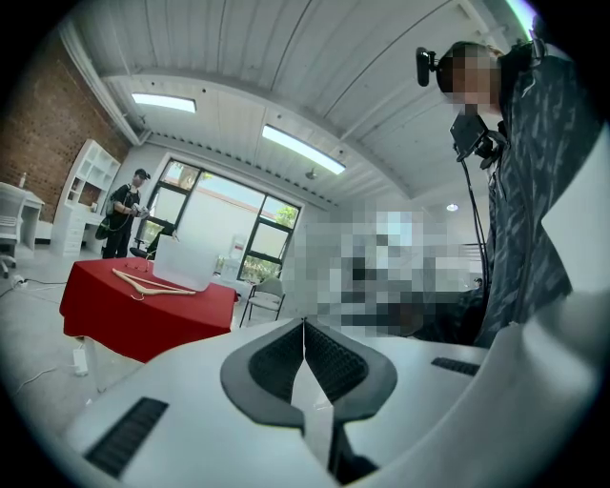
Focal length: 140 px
(1) Quick one: point x=194, y=197 nearer the lens than point x=319, y=157?
Solution: no
(2) what is distance of point x=192, y=225 to the camera
Solution: 9.5 ft
(3) Point x=216, y=292 — depth?
Solution: 2.8 ft
(4) Which is the more distant of point x=265, y=162 and point x=289, y=112?
Solution: point x=265, y=162
(5) Any idea how far point x=216, y=292 is from point x=289, y=112?
Solution: 6.7 ft
